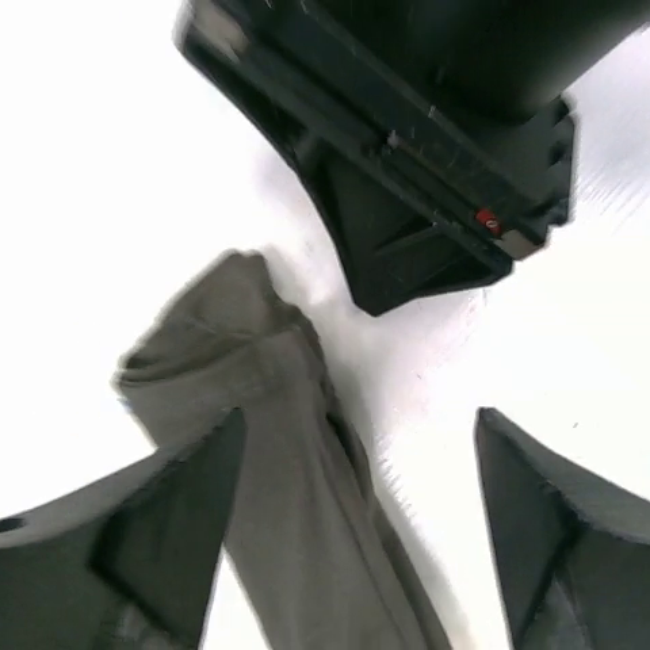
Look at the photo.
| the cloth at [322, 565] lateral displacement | Left 2.0 centimetres. |
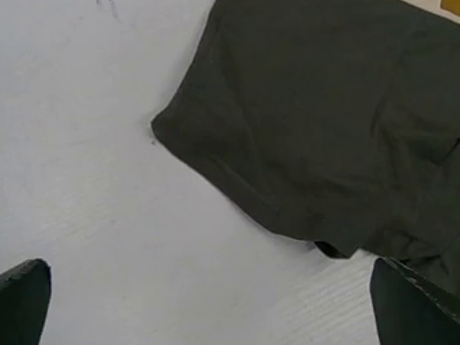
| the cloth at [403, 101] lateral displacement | Right 11.7 centimetres. |
